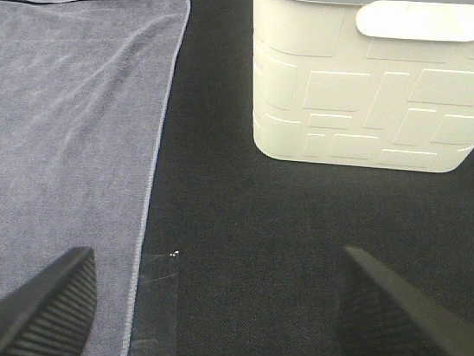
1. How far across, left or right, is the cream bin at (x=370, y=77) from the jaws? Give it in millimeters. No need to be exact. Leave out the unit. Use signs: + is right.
+127
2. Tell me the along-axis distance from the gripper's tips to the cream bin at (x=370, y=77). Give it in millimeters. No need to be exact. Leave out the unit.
239
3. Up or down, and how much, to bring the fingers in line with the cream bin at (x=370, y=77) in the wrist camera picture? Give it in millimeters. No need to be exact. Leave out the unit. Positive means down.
-15
